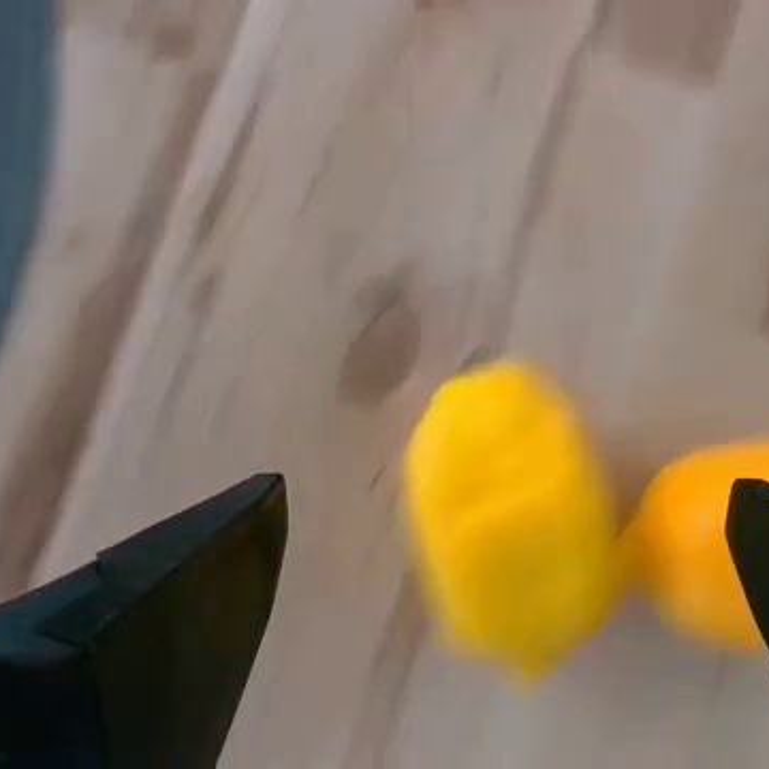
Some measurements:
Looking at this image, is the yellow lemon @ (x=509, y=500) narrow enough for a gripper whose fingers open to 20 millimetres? no
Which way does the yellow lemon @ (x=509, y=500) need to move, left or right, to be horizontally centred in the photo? left
